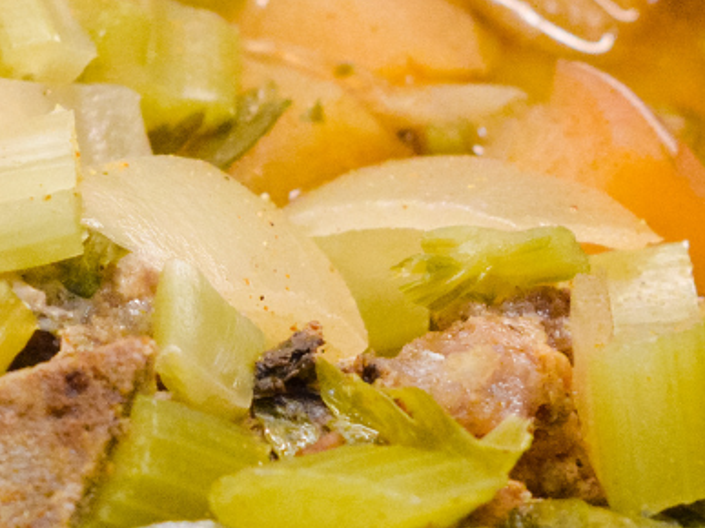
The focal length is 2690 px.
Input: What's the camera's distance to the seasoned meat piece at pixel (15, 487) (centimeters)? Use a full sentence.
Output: The seasoned meat piece at pixel (15, 487) sits 26.3 centimeters from the camera.
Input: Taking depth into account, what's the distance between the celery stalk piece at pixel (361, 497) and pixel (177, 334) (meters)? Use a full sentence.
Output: The segment joining the celery stalk piece at pixel (361, 497) and pixel (177, 334) has a length of 0.029 meters.
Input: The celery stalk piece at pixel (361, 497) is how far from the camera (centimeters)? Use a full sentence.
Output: Relative to the camera, the celery stalk piece at pixel (361, 497) sits at a depth of 25.4 centimeters.
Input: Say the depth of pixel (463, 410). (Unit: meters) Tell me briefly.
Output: In camera coordinates, pixel (463, 410) has a depth of 0.270 meters.
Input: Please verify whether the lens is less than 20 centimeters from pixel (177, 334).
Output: no
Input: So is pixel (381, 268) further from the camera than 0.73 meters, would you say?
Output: no
